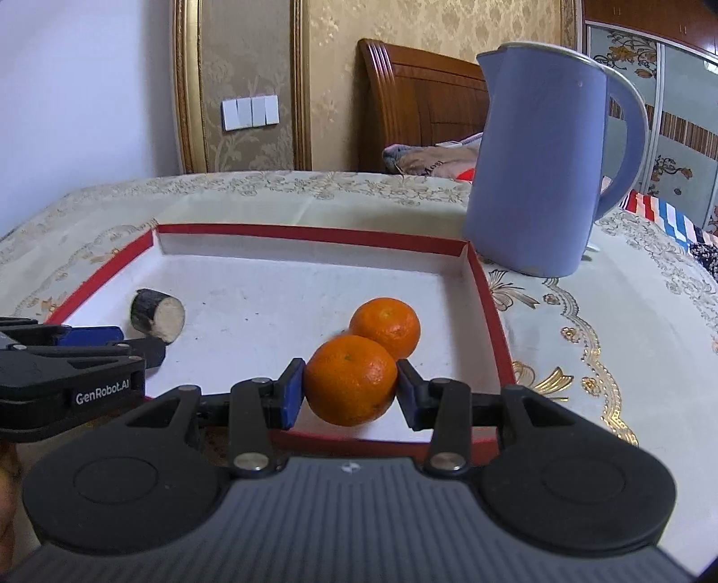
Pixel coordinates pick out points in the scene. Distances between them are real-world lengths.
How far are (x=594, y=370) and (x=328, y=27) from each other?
1.206 metres

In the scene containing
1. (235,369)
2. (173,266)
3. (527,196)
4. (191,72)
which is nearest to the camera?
(235,369)

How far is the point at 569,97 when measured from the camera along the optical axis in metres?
0.224

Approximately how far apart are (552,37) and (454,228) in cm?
259.5

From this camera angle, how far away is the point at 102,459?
46 millimetres

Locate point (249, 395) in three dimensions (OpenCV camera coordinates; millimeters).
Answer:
(-28, 31, 86)

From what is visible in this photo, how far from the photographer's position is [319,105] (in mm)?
1029

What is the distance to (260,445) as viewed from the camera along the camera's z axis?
0.063m

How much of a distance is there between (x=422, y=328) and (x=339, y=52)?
44.15 inches

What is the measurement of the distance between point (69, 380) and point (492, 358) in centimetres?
21.6

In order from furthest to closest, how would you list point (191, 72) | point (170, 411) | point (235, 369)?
1. point (191, 72)
2. point (235, 369)
3. point (170, 411)

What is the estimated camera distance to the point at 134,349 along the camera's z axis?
0.171 meters

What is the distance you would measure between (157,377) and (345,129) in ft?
3.728

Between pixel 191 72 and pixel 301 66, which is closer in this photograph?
pixel 191 72

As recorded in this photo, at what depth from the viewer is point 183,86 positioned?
71.2cm

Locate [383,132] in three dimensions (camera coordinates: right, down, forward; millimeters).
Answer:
(120, -526, 1075)

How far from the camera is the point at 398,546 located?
3.7cm

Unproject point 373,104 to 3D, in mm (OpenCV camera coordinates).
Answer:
(86, -639, 1069)

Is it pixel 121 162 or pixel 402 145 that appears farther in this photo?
pixel 402 145

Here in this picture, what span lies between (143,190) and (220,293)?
17.91 inches

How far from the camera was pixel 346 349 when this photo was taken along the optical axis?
0.130 m

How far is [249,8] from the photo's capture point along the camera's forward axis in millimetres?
698

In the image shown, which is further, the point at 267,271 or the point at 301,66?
the point at 301,66
